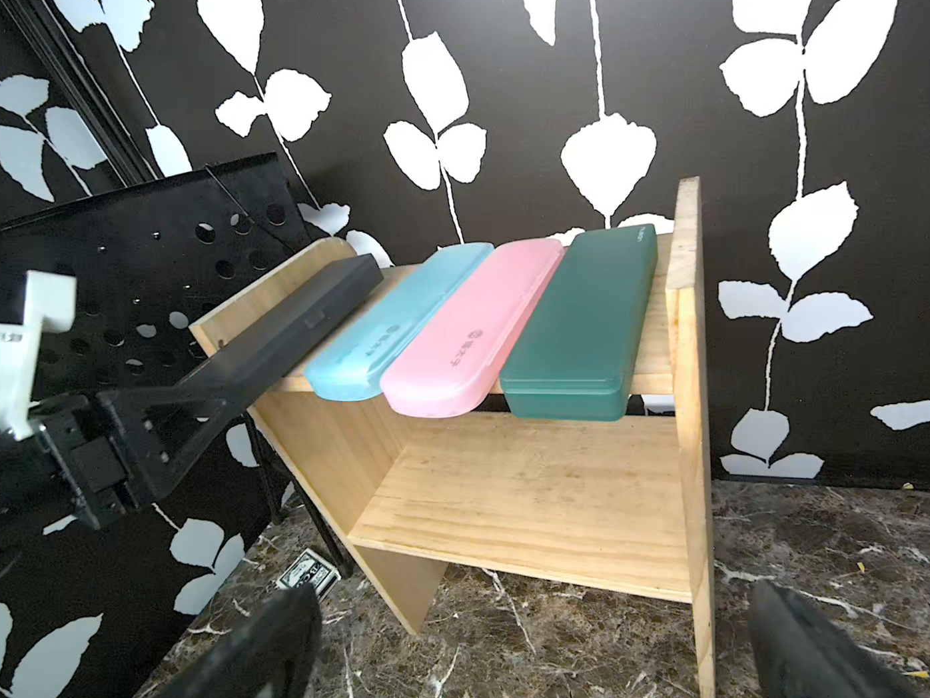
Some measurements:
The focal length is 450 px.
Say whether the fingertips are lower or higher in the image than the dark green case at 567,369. Lower
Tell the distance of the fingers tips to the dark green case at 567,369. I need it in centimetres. About 15.4 cm
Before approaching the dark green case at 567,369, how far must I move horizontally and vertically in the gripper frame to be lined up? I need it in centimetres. Right: 1.9 cm and down: 3.0 cm
